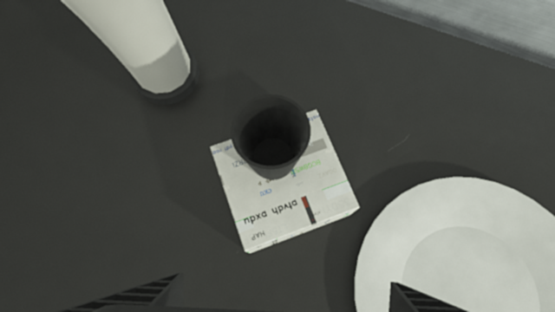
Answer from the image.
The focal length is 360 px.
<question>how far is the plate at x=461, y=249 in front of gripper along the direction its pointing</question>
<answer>27.1 centimetres along the approach axis.</answer>
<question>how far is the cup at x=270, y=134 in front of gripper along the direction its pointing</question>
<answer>24.9 centimetres along the approach axis.</answer>
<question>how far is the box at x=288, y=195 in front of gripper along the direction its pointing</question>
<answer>23.5 centimetres along the approach axis.</answer>
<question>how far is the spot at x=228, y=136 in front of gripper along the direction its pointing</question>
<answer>32.5 centimetres along the approach axis.</answer>
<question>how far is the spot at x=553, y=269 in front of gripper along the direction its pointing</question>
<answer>25.8 centimetres along the approach axis.</answer>
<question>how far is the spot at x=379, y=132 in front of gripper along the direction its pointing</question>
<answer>33.3 centimetres along the approach axis.</answer>
